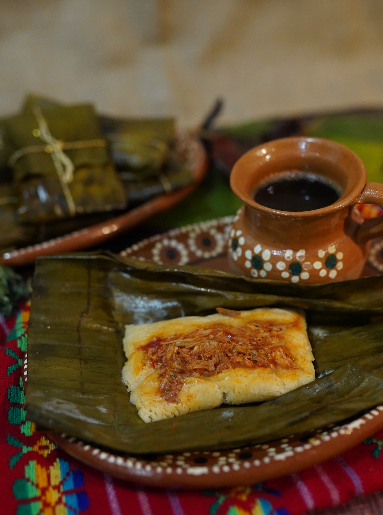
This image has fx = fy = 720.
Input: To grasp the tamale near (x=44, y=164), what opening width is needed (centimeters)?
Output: About 10.5 cm.
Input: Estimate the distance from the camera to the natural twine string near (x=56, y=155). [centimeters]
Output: About 59.8 cm.
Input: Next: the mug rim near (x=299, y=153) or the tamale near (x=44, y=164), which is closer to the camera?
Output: The mug rim.
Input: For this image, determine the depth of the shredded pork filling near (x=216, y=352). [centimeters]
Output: About 44.0 cm.
